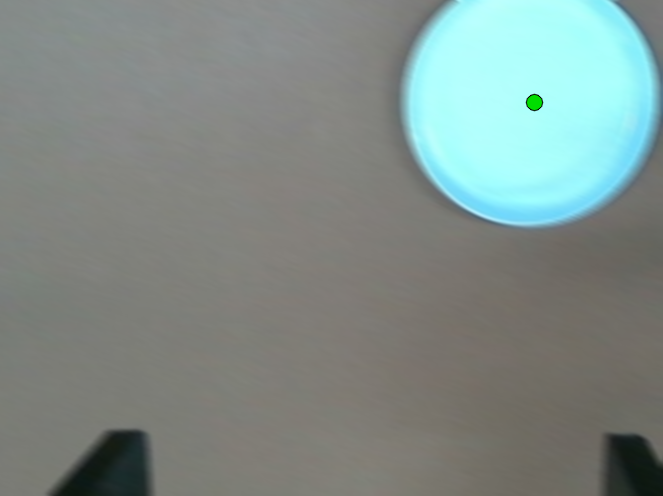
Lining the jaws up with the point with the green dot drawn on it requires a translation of 9.3 centimeters to the right and 8.8 centimeters up.
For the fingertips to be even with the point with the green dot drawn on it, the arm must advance 42.9 centimeters.
